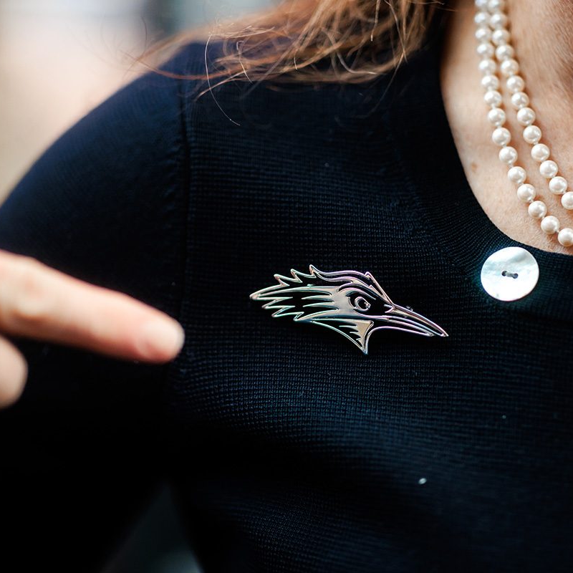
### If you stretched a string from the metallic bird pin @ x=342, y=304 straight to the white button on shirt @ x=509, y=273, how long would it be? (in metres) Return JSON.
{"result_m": 0.056}

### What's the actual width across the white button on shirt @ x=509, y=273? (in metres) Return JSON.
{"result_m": 0.020}

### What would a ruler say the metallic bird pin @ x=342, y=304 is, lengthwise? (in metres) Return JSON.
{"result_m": 0.066}

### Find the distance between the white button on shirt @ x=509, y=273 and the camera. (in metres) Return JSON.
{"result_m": 0.376}

